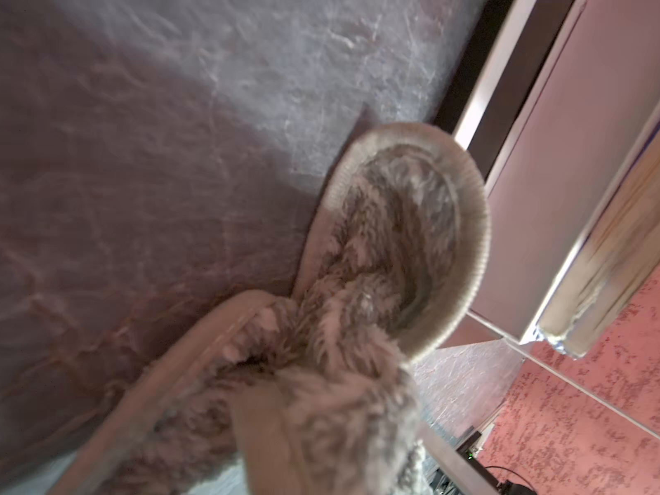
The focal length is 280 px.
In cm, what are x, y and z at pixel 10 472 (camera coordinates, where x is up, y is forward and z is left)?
(-4.8, 6.2, 7.2)

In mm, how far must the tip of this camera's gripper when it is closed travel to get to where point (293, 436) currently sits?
46

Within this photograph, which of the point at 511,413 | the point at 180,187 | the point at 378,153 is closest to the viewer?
the point at 180,187

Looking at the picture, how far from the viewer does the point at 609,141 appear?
0.110 meters

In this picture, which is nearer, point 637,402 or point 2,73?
point 2,73

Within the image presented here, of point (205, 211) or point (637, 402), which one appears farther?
point (637, 402)

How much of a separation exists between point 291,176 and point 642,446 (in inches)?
35.97

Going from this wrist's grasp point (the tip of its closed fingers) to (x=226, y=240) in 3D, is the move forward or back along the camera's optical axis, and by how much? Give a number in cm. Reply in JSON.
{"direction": "back", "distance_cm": 2.2}

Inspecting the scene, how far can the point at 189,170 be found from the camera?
0.200ft

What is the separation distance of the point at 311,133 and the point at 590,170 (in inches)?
4.55

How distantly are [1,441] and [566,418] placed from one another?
0.932m

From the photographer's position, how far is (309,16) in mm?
65

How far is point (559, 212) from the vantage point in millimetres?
120

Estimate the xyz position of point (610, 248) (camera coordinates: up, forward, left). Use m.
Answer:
(0.000, 0.109, -0.108)

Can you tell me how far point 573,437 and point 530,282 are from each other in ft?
2.657

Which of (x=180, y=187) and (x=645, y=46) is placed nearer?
(x=180, y=187)

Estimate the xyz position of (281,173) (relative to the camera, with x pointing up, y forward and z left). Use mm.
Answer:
(19, 76, 13)

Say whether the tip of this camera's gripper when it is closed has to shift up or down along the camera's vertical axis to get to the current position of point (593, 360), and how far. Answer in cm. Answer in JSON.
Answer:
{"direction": "down", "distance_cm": 19.2}

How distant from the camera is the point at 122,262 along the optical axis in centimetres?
6.0

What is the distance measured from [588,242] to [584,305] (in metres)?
0.023

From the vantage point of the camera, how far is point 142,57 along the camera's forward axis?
0.049 metres

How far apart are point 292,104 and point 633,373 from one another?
89.1cm

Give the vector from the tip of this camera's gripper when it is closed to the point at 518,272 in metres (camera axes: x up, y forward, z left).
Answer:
(0.039, 0.033, -0.087)

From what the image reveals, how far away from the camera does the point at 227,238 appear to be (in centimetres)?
7.3

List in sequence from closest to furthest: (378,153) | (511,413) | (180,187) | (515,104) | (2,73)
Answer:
(2,73), (180,187), (378,153), (515,104), (511,413)

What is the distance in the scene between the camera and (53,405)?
0.062 m

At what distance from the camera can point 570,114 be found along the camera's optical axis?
120mm
